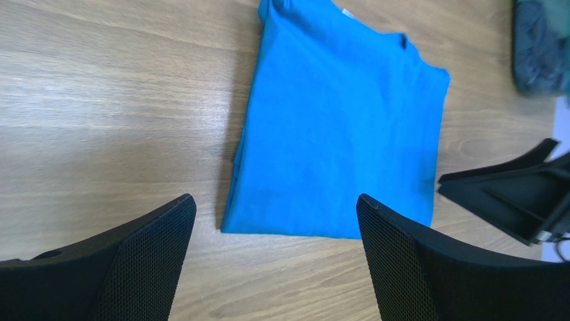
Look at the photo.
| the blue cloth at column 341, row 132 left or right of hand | right |
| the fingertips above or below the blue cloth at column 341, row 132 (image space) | below |
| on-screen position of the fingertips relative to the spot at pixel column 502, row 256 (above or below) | above |
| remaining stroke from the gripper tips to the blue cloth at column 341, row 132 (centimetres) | 11.5 |
